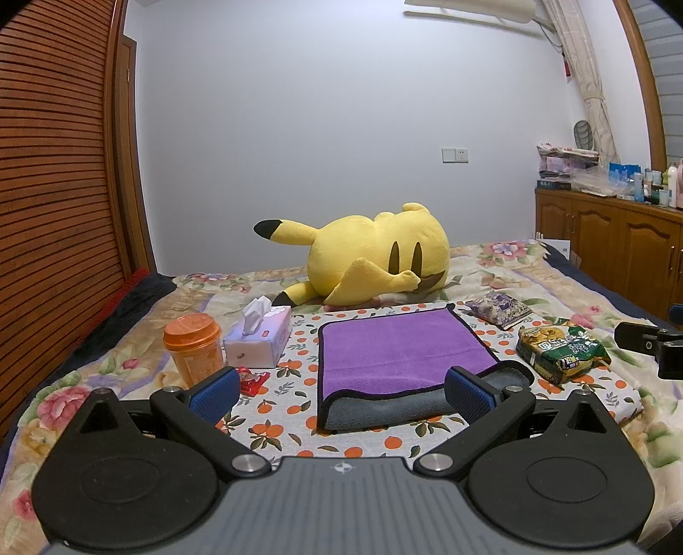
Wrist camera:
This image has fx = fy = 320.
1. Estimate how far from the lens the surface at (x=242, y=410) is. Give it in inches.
The camera is 16.9 in from the surface at (x=242, y=410).
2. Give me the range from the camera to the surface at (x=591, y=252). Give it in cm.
The camera is 133.2 cm from the surface at (x=591, y=252).
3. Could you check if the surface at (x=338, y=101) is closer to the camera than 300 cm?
yes
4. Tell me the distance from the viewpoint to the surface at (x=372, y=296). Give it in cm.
78.4 cm from the camera.
